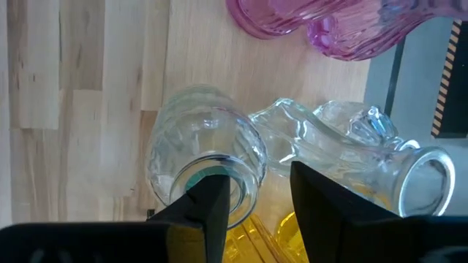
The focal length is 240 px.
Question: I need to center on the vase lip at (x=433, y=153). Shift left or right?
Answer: right

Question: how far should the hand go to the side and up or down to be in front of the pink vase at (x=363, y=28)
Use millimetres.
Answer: right by 73 millimeters / up by 65 millimeters

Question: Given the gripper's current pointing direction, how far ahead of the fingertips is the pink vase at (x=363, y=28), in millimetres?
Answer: about 77 millimeters

